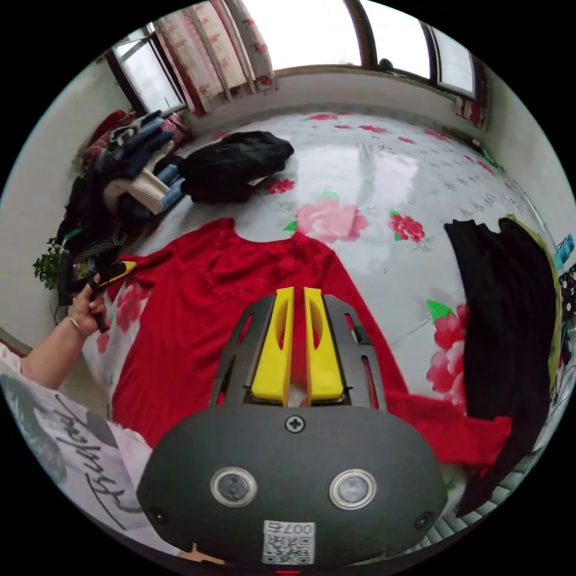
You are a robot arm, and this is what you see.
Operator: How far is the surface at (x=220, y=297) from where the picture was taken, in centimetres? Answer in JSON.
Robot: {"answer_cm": 26.8}
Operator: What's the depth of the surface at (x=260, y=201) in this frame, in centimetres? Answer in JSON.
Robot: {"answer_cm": 36.0}
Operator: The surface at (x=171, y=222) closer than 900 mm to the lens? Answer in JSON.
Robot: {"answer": true}
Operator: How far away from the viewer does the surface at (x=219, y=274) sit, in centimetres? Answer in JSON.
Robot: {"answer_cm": 28.1}
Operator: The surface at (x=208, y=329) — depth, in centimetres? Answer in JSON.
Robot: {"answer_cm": 24.9}
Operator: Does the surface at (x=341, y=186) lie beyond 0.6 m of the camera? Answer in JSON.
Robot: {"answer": false}
